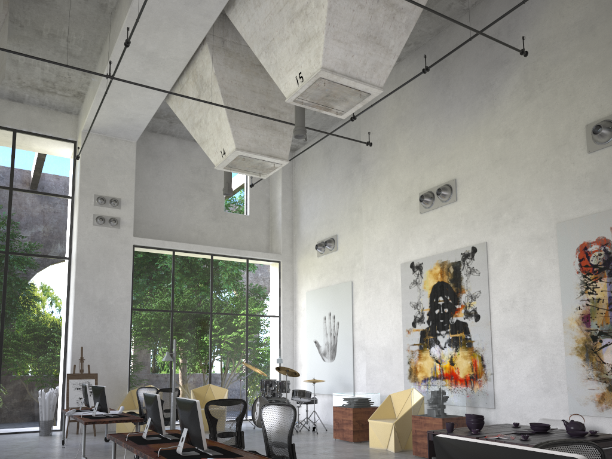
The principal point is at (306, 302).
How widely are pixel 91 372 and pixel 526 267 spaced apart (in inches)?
411

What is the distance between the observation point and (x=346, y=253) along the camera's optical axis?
563 inches

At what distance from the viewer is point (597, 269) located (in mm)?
7844

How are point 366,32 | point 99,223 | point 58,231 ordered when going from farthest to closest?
point 58,231
point 99,223
point 366,32

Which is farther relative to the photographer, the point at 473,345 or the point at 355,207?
the point at 355,207

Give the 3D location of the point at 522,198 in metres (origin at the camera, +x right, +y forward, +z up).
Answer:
(3.73, 9.07, 1.80)

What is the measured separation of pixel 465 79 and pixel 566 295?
487 cm

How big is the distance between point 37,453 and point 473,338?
846 cm

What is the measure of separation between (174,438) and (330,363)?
8.58 m

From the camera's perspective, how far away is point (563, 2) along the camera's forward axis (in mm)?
8610

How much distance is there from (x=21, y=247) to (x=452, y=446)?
3205cm

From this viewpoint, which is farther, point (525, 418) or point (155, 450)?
point (525, 418)

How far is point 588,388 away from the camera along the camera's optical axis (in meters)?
7.85

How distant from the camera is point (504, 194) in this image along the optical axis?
30.8 ft

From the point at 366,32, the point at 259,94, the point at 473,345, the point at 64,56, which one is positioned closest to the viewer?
the point at 366,32

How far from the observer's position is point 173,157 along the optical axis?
1588 centimetres

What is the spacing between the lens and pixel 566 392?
8.17m

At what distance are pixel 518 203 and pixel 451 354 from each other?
120 inches

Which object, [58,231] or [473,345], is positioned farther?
[58,231]

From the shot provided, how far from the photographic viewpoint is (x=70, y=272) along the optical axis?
48.0 feet

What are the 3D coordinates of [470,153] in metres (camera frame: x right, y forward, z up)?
(3.17, 10.12, 2.88)

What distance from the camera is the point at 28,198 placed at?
30.9 meters

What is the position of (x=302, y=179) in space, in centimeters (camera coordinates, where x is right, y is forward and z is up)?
(-10, 1660, 389)
